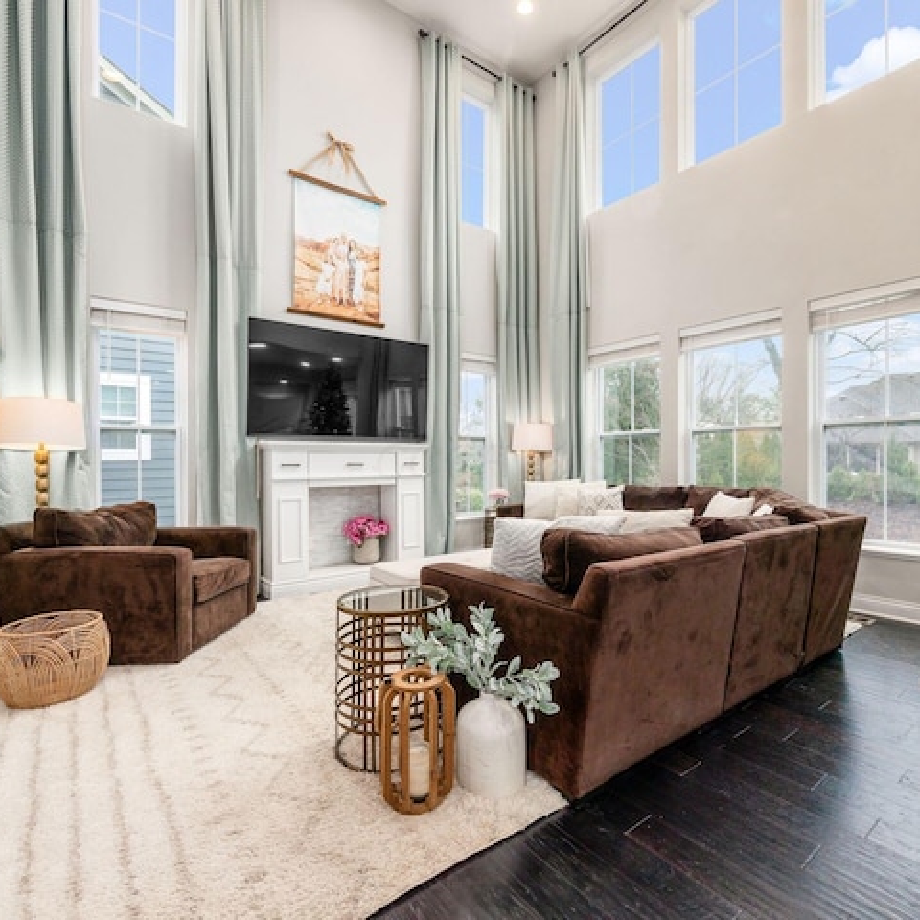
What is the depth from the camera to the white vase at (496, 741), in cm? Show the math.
Opposite edges: (491, 694), (491, 800)
Real size across the line of sight ≈ 33.4 cm
Size in the image = 800 − 694 = 106 px
Focal length ≈ 560 px
Depth = focal length × real size / size in the image = 560 × 33.4 / 106 = 176.5 cm
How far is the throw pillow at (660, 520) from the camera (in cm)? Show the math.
Opposite edges: (623, 522), (692, 519)
Real size across the line of sight ≈ 30.6 cm
Size in the image = √((692 − 623)² + (522 − 519)²) = 69 px
Depth = focal length × real size / size in the image = 560 × 30.6 / 69 = 248.3 cm
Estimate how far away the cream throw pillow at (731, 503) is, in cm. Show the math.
Opposite edges: (707, 503), (752, 511)
Real size across the line of sight ≈ 32.5 cm
Size in the image = √((752 − 707)² + (511 − 503)²) = 46 px
Depth = focal length × real size / size in the image = 560 × 32.5 / 46 = 395.7 cm
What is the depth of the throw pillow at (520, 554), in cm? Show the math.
Opposite edges: (523, 518), (515, 579)
Real size across the line of sight ≈ 22.7 cm
Size in the image = √((523 − 515)² + (579 − 518)²) = 62 px
Depth = focal length × real size / size in the image = 560 × 22.7 / 62 = 205.0 cm
